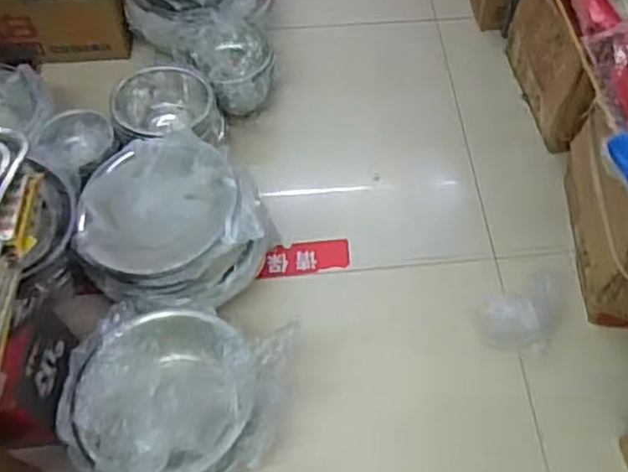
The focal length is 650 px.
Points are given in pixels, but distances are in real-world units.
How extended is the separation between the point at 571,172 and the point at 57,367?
3.763ft

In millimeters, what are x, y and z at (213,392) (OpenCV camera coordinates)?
(-164, 259, 1114)

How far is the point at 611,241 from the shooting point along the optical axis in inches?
47.59

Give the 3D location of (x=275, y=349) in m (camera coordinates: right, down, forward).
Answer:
(-0.063, 0.188, 1.105)

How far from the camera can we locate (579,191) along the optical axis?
1.397 m

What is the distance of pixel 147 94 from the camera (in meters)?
1.504

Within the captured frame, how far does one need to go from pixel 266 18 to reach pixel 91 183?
74.6 centimetres

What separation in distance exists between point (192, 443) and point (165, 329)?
252 mm

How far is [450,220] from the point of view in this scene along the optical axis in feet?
5.264

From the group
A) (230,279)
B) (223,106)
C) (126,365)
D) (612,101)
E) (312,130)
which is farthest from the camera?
(312,130)

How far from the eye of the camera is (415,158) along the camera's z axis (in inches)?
70.80

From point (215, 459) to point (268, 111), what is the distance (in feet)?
3.065

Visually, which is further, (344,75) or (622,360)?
(344,75)

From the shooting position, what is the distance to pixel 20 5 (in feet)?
5.558

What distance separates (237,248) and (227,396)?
0.305m

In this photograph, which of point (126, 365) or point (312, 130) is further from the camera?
point (312, 130)

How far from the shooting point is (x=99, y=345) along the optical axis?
3.880 ft

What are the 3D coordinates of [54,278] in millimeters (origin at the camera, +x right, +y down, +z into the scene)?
(-505, 82, 1331)

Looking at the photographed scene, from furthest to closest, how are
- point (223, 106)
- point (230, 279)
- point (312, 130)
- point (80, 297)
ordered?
point (312, 130)
point (223, 106)
point (80, 297)
point (230, 279)

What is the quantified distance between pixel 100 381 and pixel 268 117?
0.846 m

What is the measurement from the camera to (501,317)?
4.226 ft

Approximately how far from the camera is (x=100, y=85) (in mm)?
1874

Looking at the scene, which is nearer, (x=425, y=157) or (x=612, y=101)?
(x=612, y=101)
